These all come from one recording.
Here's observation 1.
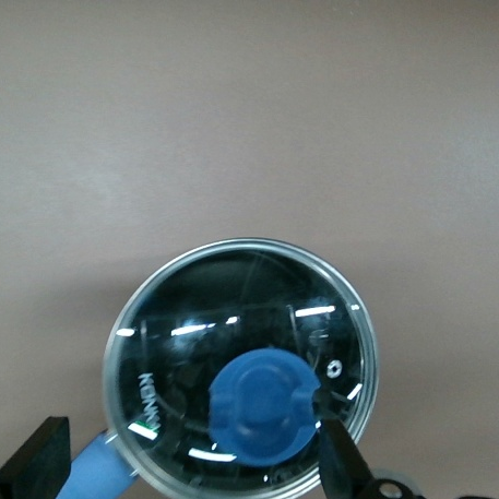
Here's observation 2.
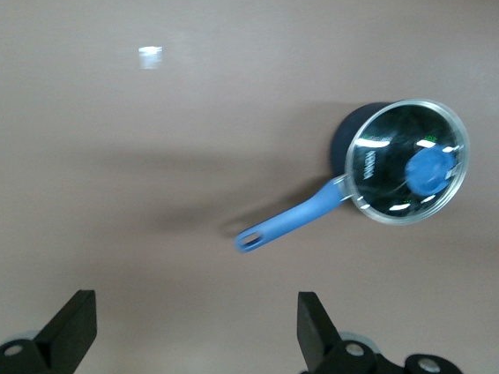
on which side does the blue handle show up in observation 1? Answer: left
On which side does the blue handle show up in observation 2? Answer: right
